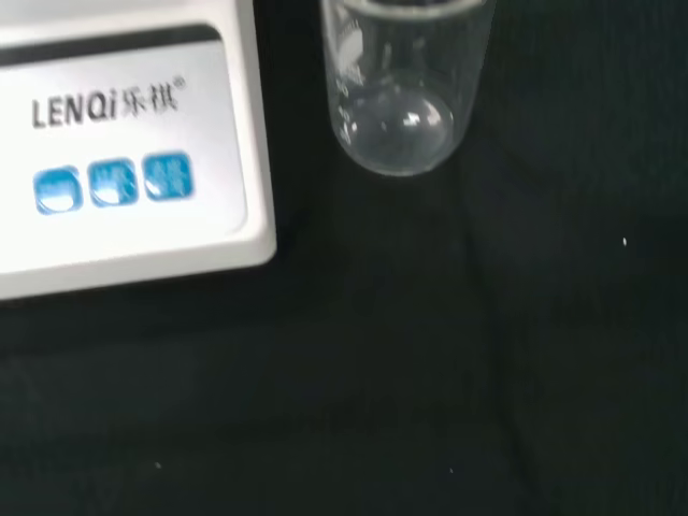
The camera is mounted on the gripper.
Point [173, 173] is 1.3in above the table.
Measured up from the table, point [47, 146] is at 1.5in.
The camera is 7.7in above the table.
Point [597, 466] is 0.0in above the table.
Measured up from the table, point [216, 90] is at 1.7in.
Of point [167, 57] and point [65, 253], point [167, 57] is higher.
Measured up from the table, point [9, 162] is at 1.4in.
